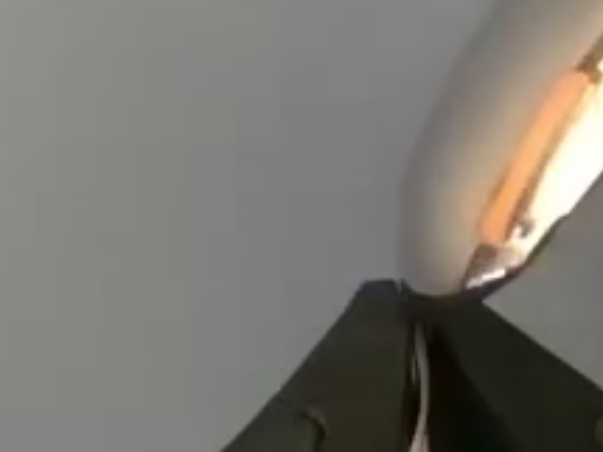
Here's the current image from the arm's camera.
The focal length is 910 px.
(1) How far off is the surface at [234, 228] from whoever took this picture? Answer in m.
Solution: Depth: 0.13 m.
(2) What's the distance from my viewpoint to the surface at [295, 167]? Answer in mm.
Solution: 129 mm from the camera.
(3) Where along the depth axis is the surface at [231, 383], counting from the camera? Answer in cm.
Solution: The camera is 14 cm from the surface at [231, 383].
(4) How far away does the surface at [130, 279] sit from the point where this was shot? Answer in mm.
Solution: It's about 137 mm away.
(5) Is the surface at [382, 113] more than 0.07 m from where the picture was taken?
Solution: yes
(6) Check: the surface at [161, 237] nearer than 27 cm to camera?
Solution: yes
